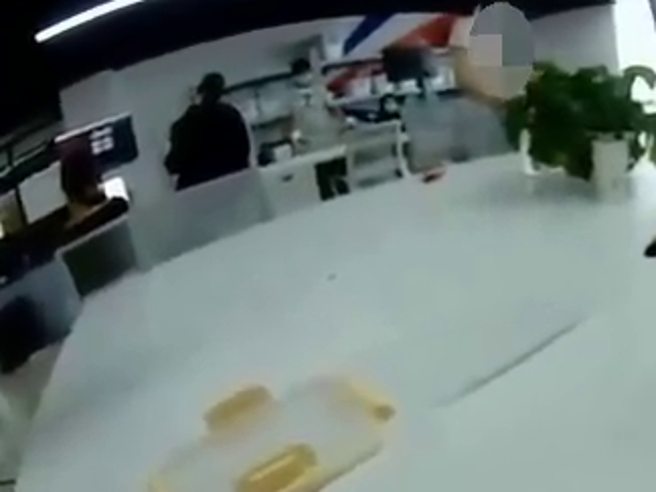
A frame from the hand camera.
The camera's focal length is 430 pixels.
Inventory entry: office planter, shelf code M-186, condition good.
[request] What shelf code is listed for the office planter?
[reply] The shelf code listed for the office planter is M-186.
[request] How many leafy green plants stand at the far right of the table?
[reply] One plant
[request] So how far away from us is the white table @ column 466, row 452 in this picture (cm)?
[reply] 25.0
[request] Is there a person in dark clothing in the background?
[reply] Yes, a person in dark clothing is standing in the background.
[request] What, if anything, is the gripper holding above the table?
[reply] No gripper can be clearly made out in the photo, and nothing is seen being held.
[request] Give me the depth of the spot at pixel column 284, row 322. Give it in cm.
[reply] 53.5
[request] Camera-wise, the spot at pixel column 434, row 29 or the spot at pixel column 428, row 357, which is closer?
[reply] spot at pixel column 428, row 357
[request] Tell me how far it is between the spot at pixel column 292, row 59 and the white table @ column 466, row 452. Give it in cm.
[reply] 497.9
